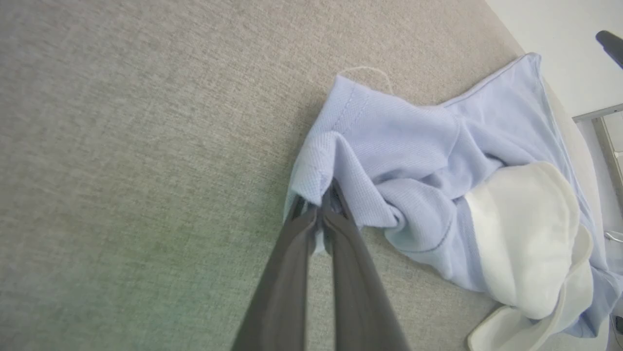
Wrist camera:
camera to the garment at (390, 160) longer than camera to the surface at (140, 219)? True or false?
True.
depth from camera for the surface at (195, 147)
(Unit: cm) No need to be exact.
I'd estimate 10 cm.
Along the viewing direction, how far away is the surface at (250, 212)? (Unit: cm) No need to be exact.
I'd estimate 11 cm.
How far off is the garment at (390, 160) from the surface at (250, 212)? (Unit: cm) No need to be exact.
It's about 8 cm.
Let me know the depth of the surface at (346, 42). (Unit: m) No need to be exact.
Somewhere near 0.15 m.
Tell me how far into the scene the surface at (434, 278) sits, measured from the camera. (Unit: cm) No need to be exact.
17 cm.
